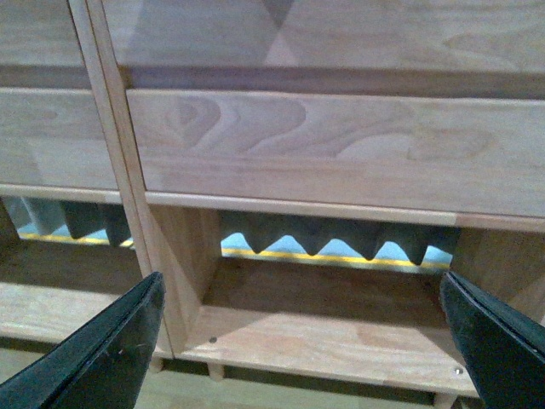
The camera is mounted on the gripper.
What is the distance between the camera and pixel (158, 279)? about 3.8 in
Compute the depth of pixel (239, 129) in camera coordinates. about 15.2 in
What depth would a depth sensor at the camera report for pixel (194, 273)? about 26.3 in
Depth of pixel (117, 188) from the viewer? about 17.9 in
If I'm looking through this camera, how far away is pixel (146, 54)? about 14.1 in
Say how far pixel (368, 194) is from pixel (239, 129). about 6.7 in
